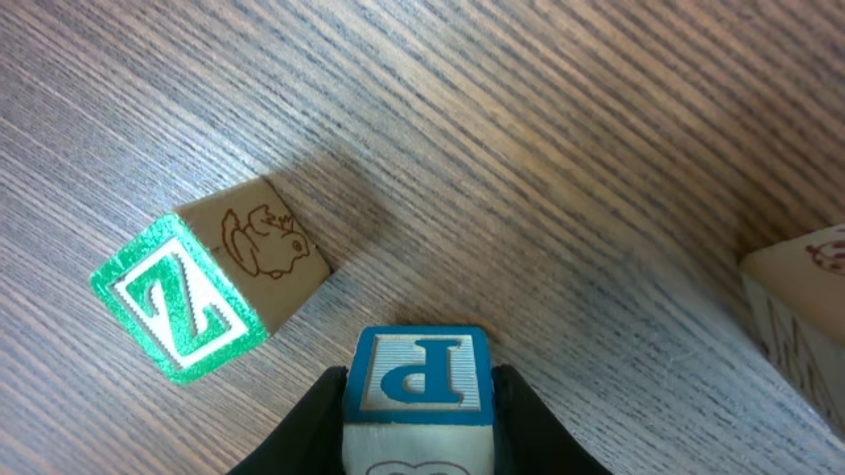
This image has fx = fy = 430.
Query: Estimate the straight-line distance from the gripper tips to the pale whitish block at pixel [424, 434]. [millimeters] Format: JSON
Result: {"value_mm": 22}
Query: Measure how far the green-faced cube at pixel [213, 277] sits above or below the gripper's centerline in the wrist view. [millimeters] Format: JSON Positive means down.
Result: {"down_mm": -31}
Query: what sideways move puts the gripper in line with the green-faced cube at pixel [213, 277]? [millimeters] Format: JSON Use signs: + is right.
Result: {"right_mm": -37}
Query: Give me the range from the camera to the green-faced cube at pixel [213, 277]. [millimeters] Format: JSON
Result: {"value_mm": 78}
